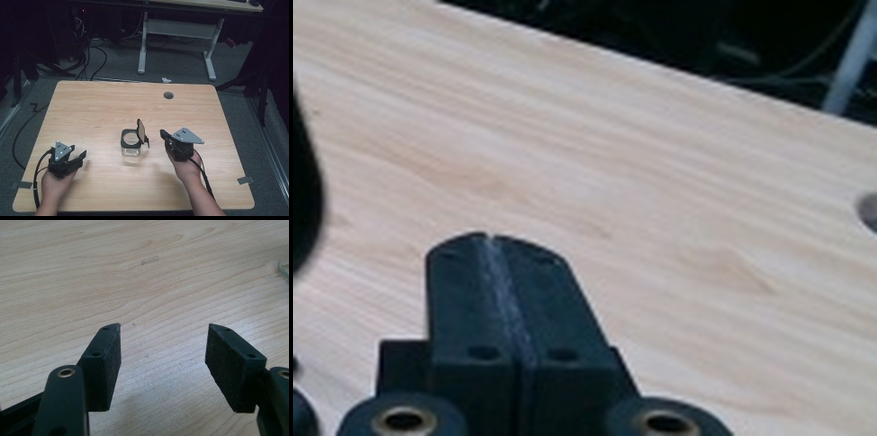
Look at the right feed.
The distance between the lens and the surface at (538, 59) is 18.8 inches.
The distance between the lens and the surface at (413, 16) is 19.9 inches.
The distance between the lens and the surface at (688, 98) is 18.2 inches.
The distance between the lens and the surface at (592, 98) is 17.5 inches.
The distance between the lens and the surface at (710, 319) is 12.2 inches.
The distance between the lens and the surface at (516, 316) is 3.6 inches.
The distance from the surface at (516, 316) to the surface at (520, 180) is 11.0 inches.
